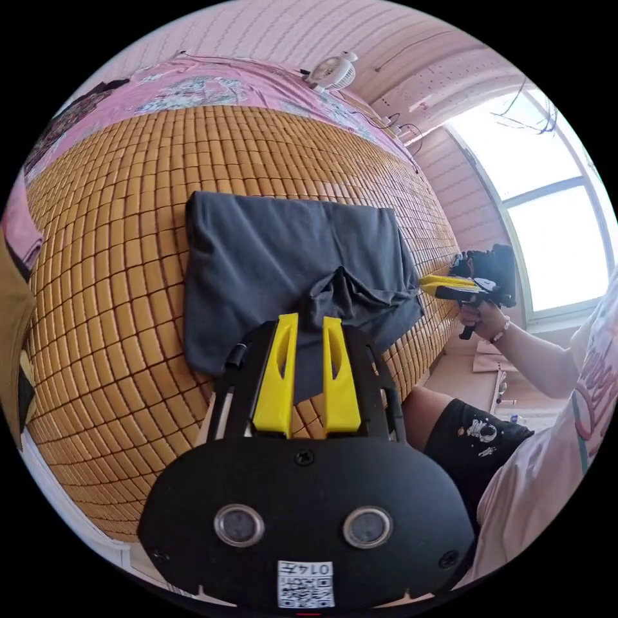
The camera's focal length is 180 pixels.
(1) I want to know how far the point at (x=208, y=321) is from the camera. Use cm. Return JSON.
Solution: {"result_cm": 18.8}
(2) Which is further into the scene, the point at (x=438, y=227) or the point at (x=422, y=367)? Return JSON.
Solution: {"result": "point at (x=438, y=227)"}
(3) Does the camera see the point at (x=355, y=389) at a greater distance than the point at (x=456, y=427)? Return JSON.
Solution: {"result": false}
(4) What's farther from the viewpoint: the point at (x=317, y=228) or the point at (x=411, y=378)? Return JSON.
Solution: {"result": "point at (x=411, y=378)"}
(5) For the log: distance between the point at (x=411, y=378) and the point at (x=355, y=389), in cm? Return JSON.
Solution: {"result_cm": 40.7}
